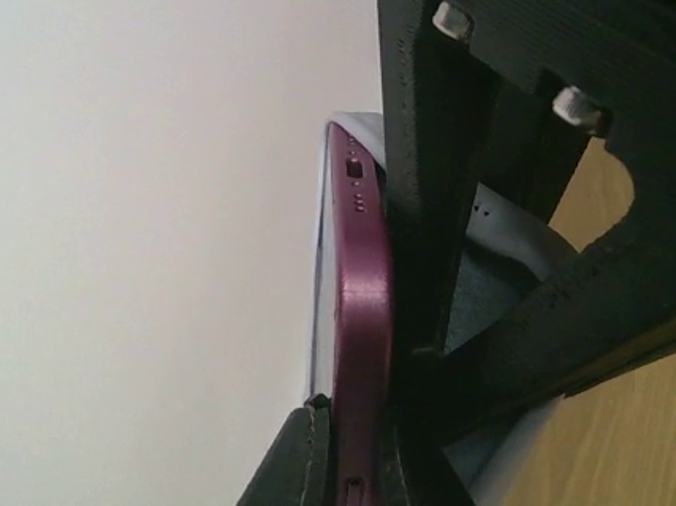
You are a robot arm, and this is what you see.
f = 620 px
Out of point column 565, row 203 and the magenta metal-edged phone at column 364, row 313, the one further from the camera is point column 565, row 203.
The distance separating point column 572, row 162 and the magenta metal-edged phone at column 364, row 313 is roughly 50 millimeters.
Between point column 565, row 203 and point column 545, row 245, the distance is 319 millimeters.
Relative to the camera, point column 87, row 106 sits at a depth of 433 millimeters.
